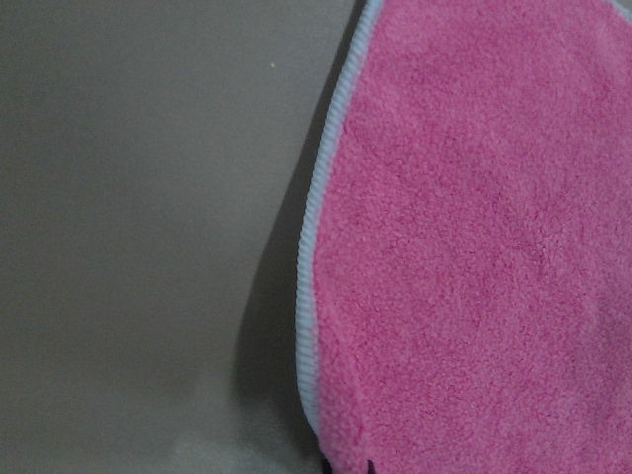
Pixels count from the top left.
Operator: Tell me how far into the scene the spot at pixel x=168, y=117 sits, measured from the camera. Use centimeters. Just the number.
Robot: 13.6
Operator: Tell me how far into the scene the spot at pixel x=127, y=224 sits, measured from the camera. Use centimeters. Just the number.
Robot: 13.4
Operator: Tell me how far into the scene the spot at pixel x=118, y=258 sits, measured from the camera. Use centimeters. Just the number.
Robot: 13.3
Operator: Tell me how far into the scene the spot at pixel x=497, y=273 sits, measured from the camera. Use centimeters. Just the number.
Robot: 17.8
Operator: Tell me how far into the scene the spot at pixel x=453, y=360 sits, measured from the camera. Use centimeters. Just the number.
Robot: 17.3
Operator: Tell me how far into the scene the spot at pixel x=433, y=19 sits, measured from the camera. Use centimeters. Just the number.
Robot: 16.3
